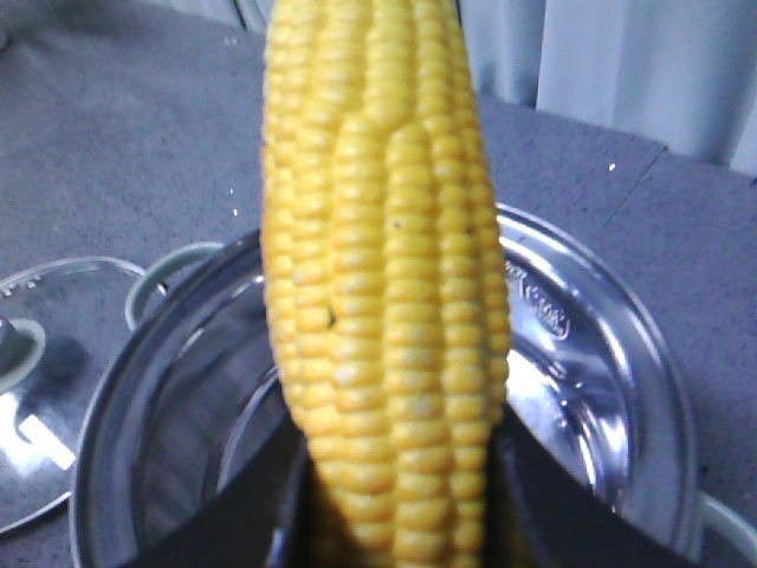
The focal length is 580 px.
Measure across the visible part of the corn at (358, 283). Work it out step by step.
Actual span ≈ 3.9 cm
Opposite edges: (266, 291), (503, 273)
Span in pixels = √((503 − 266)² + (291 − 273)²) = 238 px
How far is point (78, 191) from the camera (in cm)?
61.1
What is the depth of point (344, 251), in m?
0.086
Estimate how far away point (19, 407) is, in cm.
43.2
